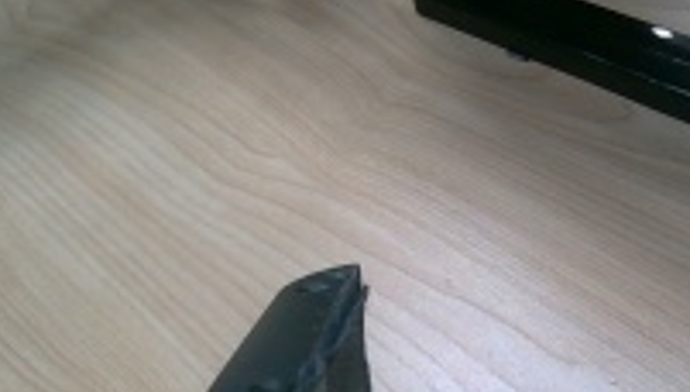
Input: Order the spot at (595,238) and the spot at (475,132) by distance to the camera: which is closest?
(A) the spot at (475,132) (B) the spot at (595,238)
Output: (B) the spot at (595,238)
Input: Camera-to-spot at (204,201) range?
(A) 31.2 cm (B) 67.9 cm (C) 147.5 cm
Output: (A) 31.2 cm
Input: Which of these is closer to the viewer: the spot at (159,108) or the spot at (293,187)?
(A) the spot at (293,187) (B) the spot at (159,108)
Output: (A) the spot at (293,187)
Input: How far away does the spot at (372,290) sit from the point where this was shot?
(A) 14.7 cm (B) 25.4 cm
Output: (B) 25.4 cm
